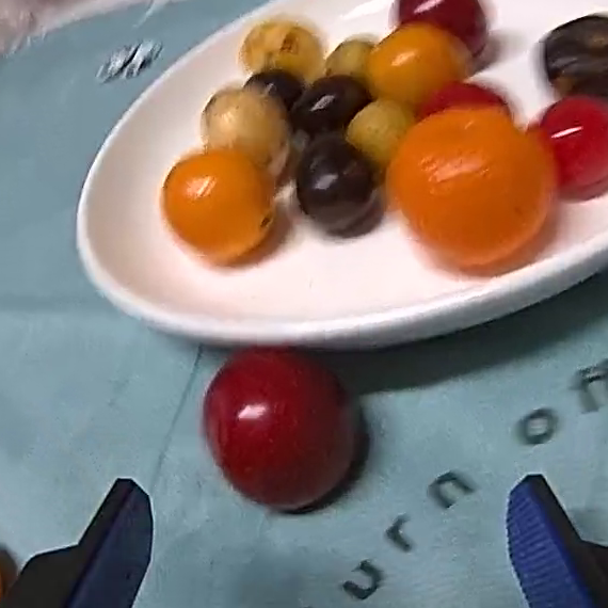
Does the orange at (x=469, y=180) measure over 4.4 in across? no
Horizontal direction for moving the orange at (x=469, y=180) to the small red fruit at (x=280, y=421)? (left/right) left
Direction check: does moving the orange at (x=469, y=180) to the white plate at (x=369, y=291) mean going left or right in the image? left
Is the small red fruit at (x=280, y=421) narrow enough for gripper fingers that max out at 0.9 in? no
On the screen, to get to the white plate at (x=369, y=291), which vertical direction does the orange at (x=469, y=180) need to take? down
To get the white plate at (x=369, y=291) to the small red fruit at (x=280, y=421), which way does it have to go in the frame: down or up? down
